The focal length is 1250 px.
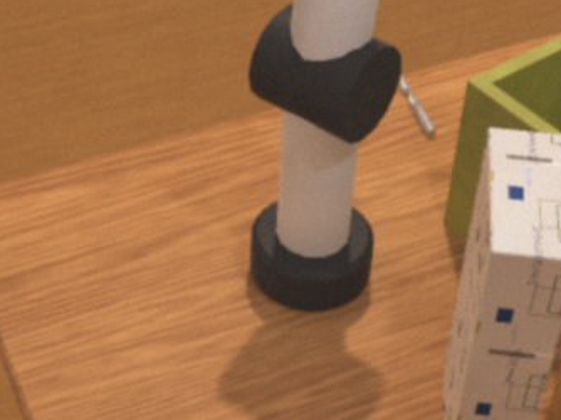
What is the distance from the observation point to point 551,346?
1.971ft

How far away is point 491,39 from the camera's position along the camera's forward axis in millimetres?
2516

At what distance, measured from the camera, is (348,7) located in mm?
644

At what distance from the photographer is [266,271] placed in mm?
766

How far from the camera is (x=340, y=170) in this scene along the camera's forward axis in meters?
0.719

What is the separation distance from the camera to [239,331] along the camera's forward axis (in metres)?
0.763

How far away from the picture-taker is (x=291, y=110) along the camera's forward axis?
68.8cm

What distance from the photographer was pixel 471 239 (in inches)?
26.03
